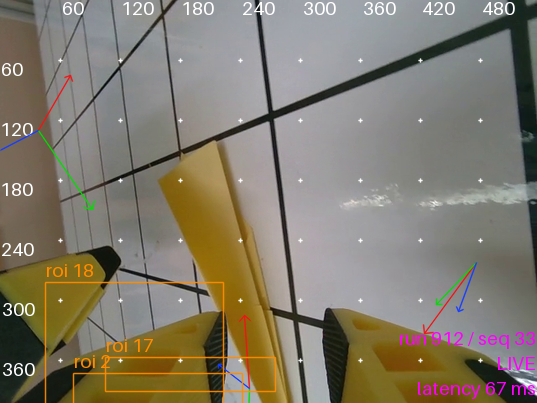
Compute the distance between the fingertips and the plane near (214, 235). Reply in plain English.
11.5 centimeters in a straight line.
